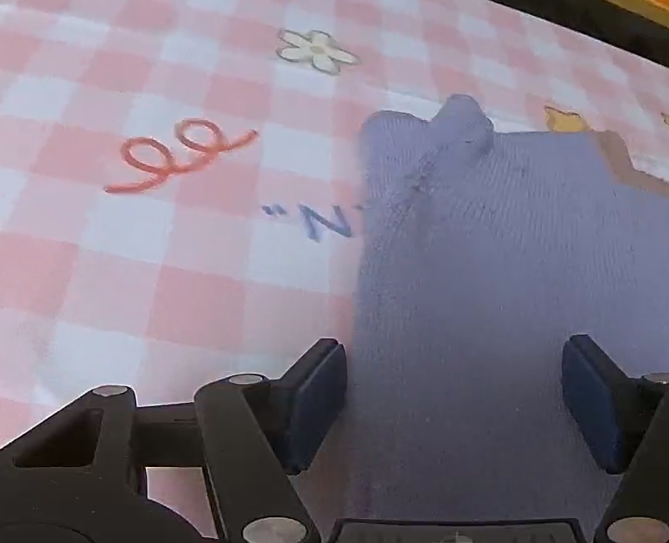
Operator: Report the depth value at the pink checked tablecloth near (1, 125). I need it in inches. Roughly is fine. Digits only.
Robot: 8
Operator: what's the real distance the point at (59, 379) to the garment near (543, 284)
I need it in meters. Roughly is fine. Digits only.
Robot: 0.15
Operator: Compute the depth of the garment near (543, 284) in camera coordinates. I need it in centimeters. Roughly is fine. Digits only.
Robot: 20
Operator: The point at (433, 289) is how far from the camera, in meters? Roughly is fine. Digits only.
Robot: 0.19
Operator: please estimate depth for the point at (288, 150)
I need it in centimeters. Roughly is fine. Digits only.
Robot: 24
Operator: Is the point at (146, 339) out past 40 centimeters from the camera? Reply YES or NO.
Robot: NO
